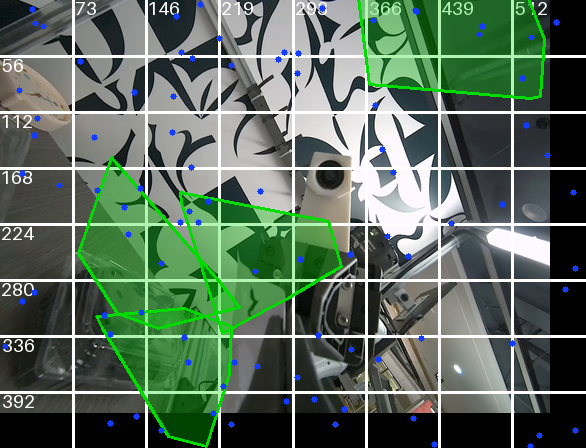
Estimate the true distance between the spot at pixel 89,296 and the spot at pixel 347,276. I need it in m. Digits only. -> 0.319
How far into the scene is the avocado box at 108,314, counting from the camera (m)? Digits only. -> 0.306
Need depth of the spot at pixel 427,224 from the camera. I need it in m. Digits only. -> 0.780
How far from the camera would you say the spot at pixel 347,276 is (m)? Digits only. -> 0.157
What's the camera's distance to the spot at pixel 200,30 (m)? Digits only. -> 0.577
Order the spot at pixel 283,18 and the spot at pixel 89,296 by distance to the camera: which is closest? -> spot at pixel 89,296
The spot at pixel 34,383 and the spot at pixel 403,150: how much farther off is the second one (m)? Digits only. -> 0.453
